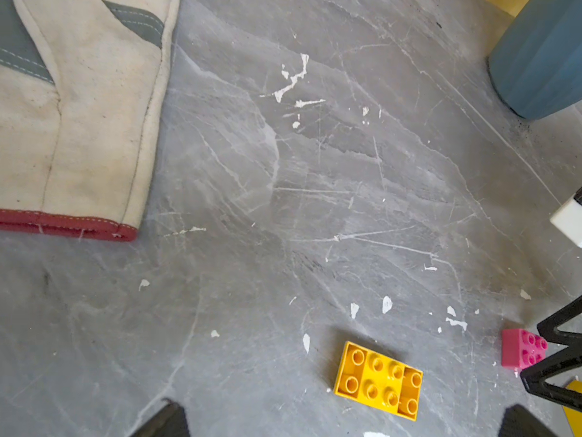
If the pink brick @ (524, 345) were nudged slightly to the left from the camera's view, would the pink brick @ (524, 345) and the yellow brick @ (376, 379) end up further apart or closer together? closer together
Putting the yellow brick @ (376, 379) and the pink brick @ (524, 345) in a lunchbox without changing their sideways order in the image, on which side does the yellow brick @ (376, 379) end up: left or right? left
